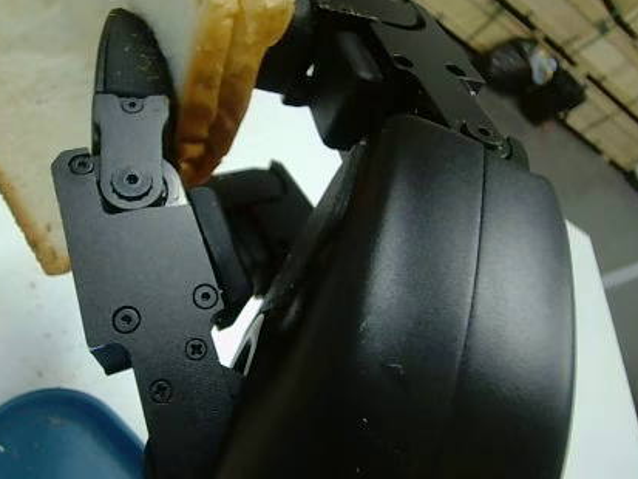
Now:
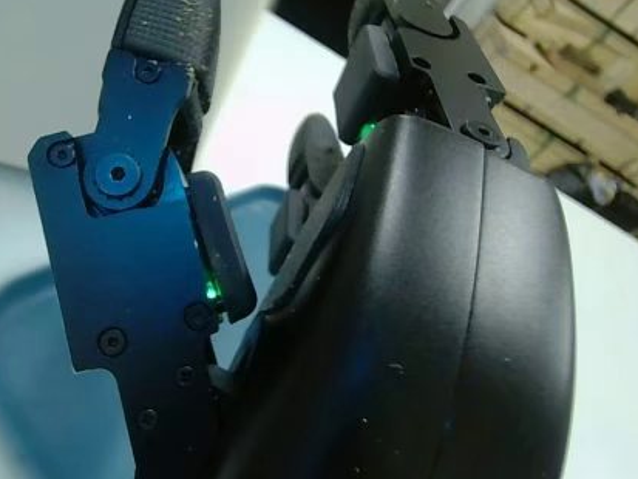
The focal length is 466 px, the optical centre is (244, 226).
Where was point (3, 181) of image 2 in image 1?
out of view
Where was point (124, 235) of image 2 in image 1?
moved
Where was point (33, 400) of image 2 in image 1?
out of view
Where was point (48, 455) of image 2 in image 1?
out of view
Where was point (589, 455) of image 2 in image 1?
out of view
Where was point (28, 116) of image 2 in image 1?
out of view
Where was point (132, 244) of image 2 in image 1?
moved
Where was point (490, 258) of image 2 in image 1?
on the gripper
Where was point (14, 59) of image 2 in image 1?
out of view
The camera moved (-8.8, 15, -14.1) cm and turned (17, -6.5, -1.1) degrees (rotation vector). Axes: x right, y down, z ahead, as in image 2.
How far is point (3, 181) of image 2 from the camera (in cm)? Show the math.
In image 1: out of view, so can't triangulate
Estimated depth ≈ 23.3 cm
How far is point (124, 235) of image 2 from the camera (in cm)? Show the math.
In image 1: it moved, so can't triangulate
Estimated depth ≈ 7.2 cm
